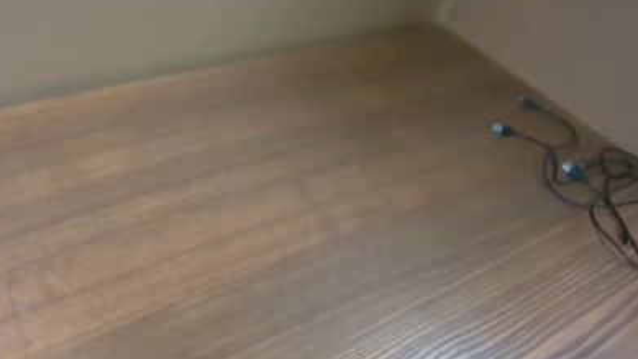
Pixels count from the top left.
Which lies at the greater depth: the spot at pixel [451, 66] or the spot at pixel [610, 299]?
The spot at pixel [451, 66] is the farther one.
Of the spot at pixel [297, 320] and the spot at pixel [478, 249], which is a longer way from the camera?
My answer is the spot at pixel [478, 249].
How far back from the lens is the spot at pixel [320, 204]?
The spot at pixel [320, 204] sits about 70.0cm away.
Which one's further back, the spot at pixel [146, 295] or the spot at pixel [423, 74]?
The spot at pixel [423, 74] lies farther out.
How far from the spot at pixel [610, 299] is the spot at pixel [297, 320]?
Roughly 41.2cm.
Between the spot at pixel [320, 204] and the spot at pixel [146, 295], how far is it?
About 26.0cm.
